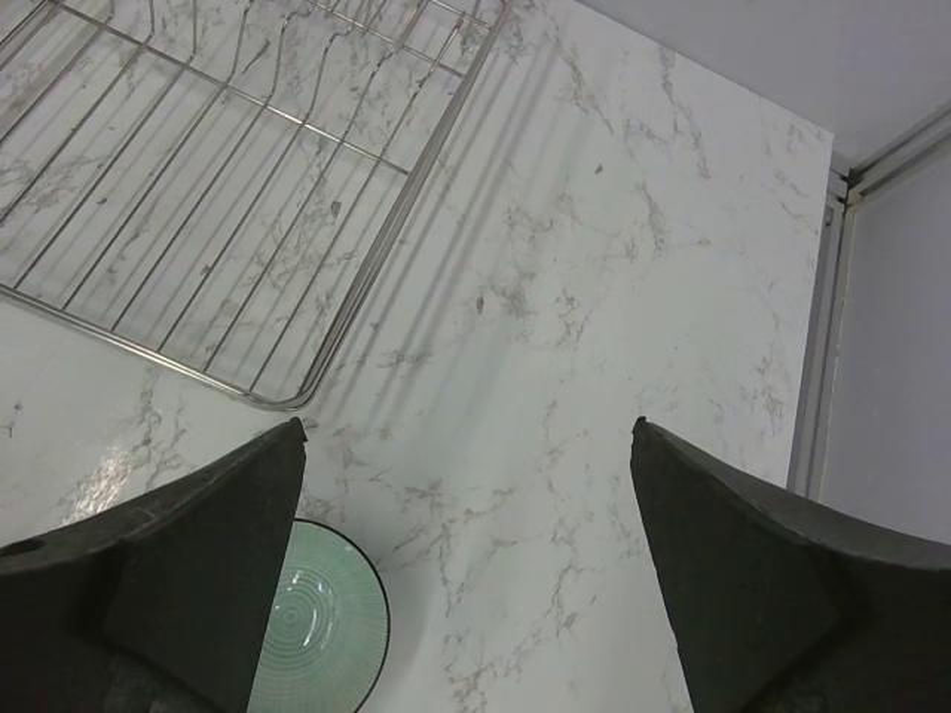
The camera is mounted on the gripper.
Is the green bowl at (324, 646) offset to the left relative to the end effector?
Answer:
yes
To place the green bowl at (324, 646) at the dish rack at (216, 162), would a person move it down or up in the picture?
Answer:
up
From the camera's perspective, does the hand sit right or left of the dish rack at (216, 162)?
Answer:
right
